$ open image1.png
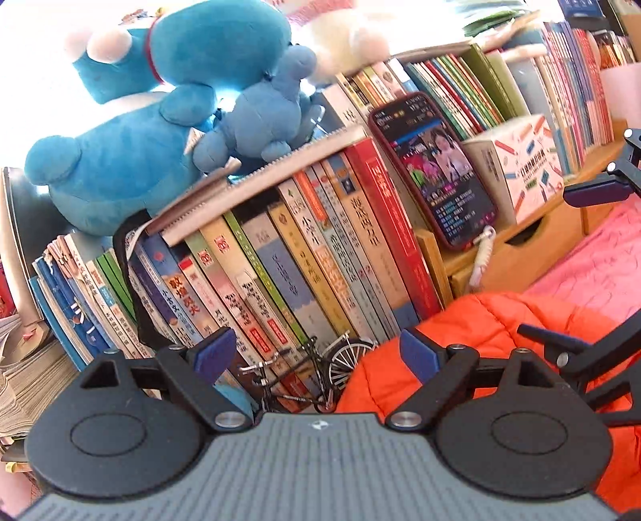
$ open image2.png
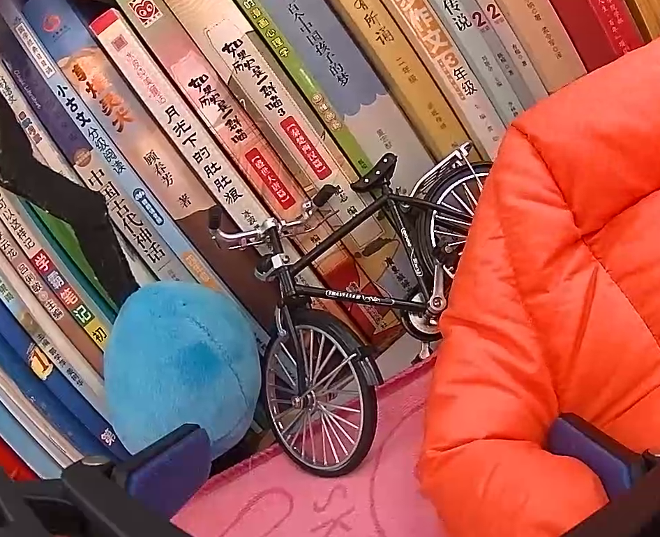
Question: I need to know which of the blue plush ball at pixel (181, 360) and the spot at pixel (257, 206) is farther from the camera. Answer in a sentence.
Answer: The spot at pixel (257, 206) sits farther back.

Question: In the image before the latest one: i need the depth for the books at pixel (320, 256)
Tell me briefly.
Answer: Depth: 28.4cm.

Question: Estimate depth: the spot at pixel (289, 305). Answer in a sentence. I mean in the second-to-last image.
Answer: I'd say 31.3cm.

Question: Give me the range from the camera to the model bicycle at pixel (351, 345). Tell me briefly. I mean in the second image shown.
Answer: Estimated at 18.9cm.

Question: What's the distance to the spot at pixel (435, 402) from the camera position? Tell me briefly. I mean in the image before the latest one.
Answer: Approximately 6.6cm.

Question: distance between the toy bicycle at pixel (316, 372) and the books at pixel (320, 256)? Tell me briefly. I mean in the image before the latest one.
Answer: ~11.6cm

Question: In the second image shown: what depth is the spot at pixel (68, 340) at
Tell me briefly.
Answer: Estimated at 21.8cm.

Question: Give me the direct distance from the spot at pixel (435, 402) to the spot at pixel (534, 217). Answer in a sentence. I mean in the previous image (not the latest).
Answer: They're about 30.7cm apart.

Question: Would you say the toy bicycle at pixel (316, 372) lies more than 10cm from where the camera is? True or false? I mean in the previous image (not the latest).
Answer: true

